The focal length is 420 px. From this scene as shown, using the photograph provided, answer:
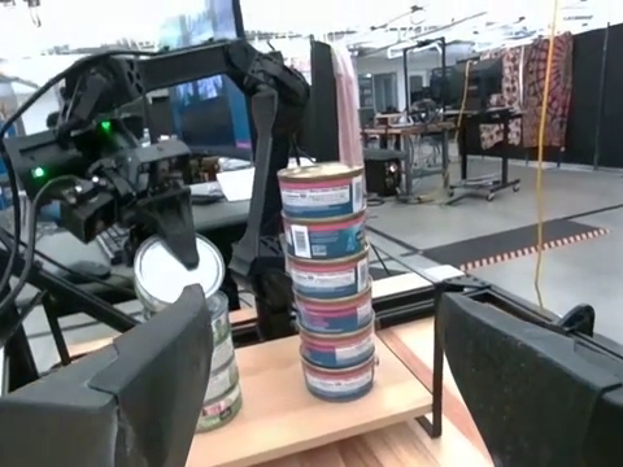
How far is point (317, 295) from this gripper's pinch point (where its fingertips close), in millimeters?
306

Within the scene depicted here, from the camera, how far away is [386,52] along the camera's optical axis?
5556mm

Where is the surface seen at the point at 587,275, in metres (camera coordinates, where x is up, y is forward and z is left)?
(-0.286, 2.899, -1.856)

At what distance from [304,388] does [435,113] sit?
17.568ft

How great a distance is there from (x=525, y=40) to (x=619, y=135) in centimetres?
169.5

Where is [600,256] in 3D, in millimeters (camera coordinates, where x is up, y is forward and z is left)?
(-169, 3184, -2131)

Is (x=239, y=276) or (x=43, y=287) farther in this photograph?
(x=239, y=276)

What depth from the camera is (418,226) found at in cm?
435.5

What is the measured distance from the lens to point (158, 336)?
0.250ft

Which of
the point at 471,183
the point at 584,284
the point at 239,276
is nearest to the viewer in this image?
the point at 239,276

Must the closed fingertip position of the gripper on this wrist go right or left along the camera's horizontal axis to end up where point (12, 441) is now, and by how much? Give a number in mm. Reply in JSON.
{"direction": "left", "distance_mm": 35}

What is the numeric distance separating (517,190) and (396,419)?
5568 mm

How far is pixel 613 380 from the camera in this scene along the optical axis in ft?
0.209

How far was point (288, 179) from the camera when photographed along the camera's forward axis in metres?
0.383

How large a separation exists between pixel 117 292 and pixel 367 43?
5369 mm

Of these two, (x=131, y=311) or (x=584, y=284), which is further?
(x=584, y=284)

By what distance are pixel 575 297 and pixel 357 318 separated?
2712 mm

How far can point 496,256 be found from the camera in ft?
11.051

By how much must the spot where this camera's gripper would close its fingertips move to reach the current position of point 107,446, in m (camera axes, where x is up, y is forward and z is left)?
(-0.011, -0.051, 0.034)

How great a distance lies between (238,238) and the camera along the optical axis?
0.878 meters

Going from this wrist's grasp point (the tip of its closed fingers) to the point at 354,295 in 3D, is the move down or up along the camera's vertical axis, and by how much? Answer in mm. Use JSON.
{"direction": "down", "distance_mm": 41}

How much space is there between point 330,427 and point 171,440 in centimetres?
37.6

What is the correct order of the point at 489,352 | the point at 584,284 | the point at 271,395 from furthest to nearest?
the point at 584,284 > the point at 271,395 > the point at 489,352

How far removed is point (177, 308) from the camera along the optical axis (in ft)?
0.304

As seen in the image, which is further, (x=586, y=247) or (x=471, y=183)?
(x=471, y=183)

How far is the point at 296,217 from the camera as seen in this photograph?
39.3 cm

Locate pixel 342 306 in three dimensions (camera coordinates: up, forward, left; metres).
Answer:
(-0.073, 0.417, -0.029)
